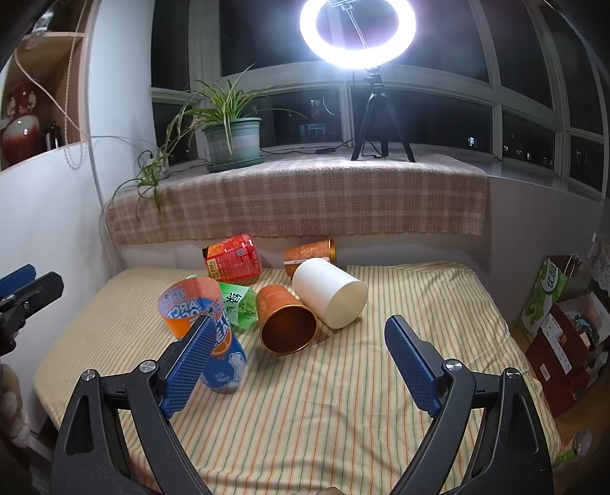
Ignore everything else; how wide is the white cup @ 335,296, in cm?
roughly 6.5 cm

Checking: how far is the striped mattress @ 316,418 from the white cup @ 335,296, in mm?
roughly 144 mm

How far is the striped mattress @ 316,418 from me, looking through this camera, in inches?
roughly 7.7 in

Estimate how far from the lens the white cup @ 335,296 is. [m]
roughly 0.277 m

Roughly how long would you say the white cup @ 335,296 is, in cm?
roughly 11.0 cm

